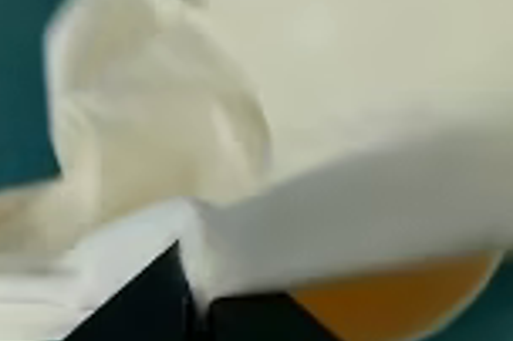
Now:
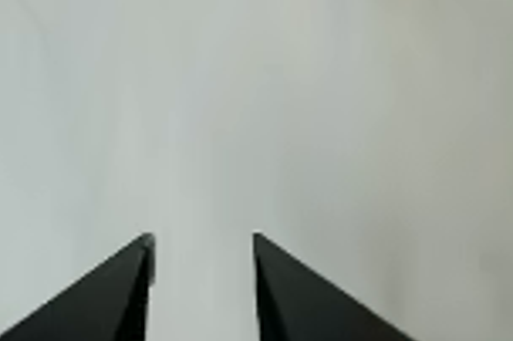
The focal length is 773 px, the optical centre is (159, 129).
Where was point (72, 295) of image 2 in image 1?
on the gripper
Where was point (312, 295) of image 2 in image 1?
on the gripper
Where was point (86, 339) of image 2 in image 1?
on the gripper
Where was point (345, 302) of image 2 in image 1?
on the gripper
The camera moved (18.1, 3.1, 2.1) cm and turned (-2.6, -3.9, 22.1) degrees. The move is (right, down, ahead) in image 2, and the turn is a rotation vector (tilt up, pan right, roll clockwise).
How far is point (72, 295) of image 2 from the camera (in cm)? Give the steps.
Same point in image 1: it moves with the camera, so can't triangulate
Depth: about 13.2 cm
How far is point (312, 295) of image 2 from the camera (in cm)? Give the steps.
Same point in image 1: it moves with the camera, so can't triangulate
Depth: about 12.9 cm
